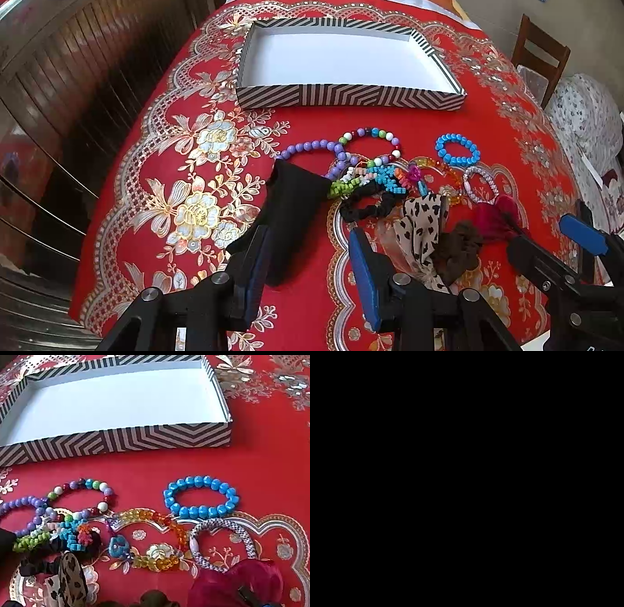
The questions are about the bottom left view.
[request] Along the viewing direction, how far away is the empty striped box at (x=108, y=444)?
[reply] 320 mm
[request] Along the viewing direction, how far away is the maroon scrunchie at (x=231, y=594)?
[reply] 192 mm
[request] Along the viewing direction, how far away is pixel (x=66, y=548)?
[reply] 246 mm
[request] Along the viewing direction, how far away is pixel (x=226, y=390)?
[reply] 417 mm
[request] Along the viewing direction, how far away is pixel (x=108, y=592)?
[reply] 219 mm
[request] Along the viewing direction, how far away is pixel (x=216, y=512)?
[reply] 257 mm
